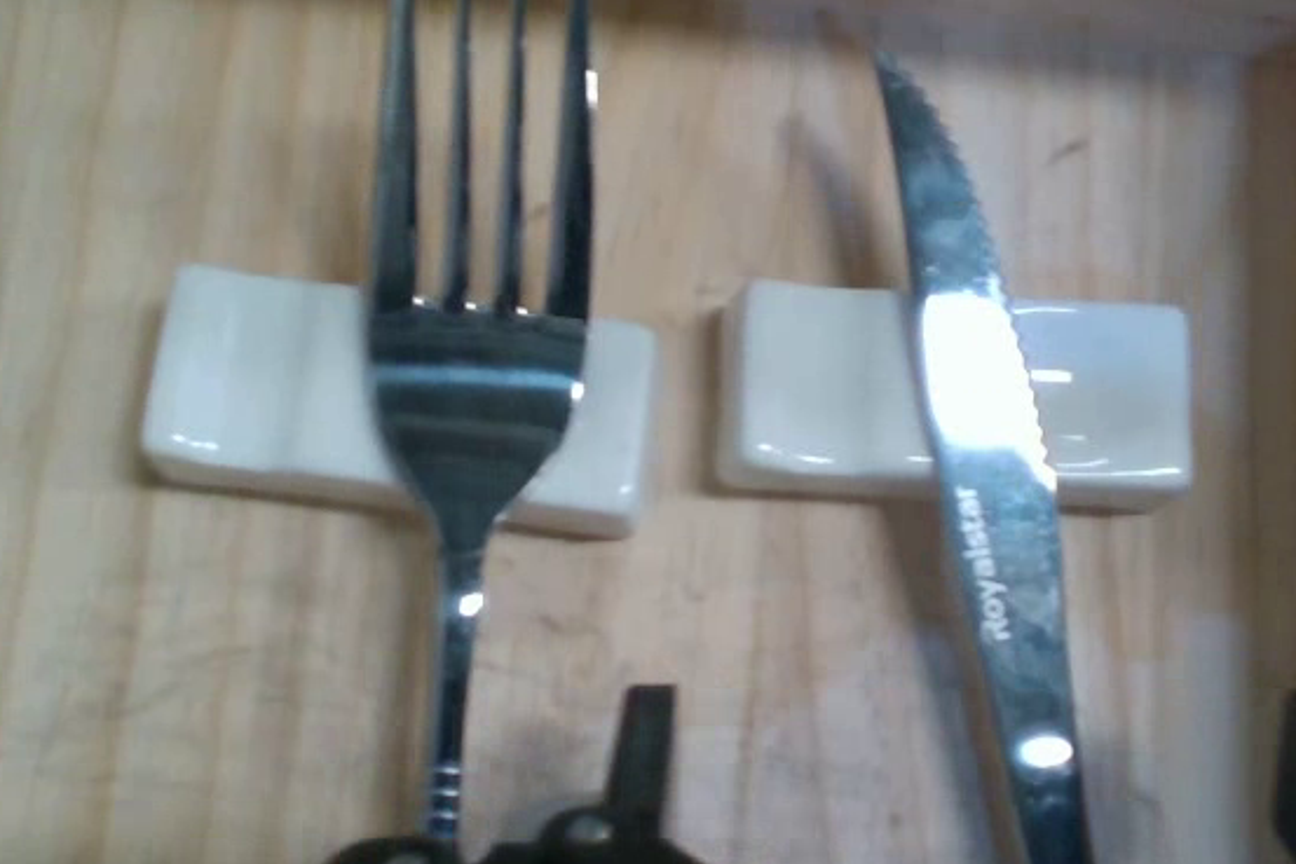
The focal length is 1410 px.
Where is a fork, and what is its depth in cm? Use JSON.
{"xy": [476, 389], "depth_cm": 20.7}
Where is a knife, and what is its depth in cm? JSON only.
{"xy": [999, 483], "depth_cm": 21.6}
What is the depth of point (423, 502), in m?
0.207
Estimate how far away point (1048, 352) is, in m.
0.222
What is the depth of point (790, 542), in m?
0.230
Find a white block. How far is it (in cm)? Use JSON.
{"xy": [258, 396], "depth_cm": 20.7}
